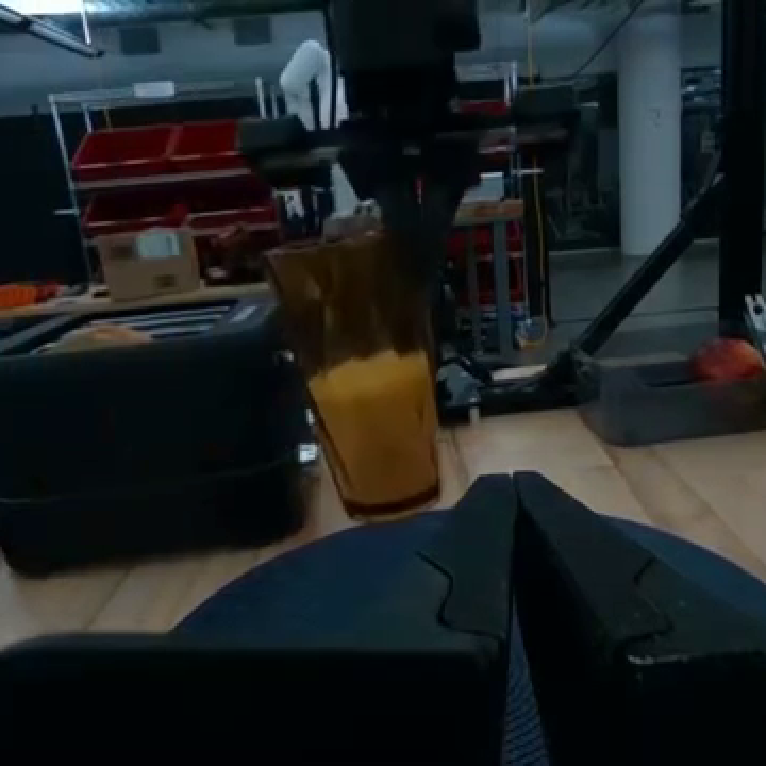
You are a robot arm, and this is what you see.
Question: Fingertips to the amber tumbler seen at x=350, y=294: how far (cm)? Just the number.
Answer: 26.9

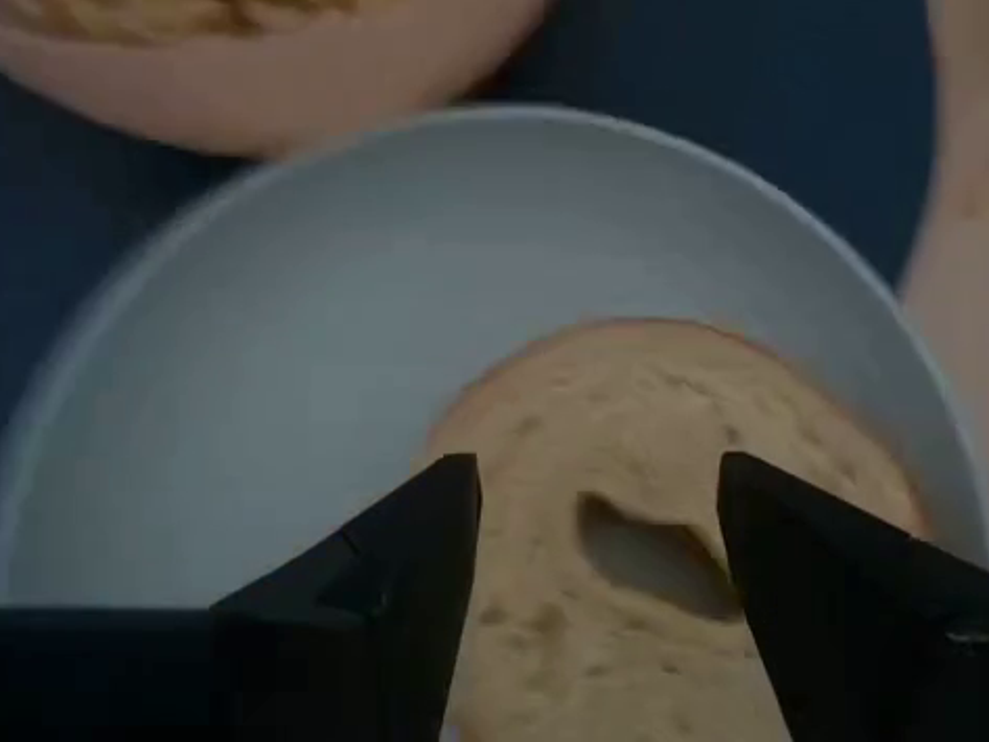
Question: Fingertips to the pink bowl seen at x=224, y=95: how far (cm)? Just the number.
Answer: 10.9

